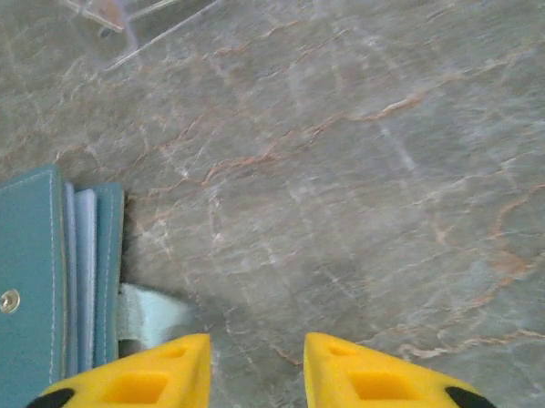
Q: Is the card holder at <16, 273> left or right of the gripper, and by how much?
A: Left: 9.4 cm
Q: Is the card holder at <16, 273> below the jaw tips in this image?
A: No
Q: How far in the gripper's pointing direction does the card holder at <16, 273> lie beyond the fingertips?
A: 4.5 cm
